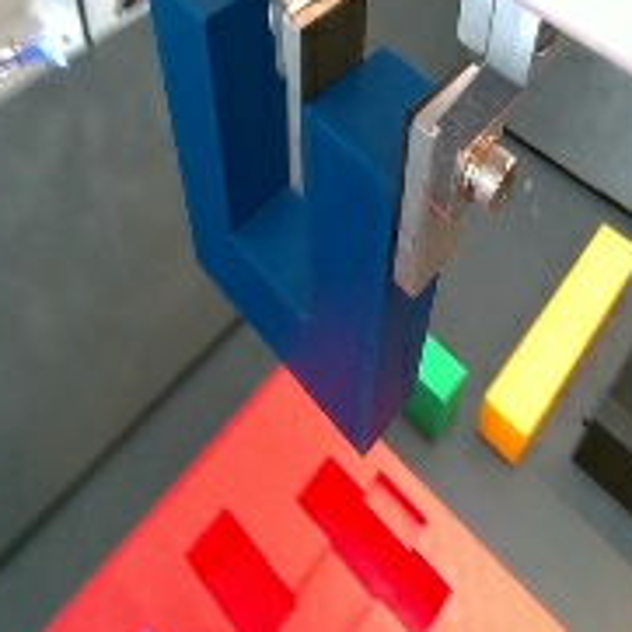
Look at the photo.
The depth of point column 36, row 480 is 0.41 m.
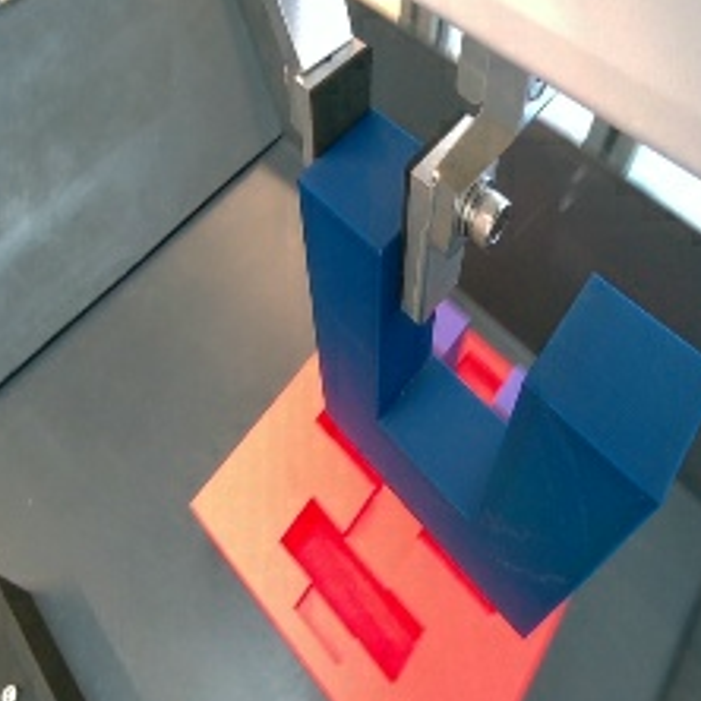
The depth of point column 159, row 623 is 0.38 m.
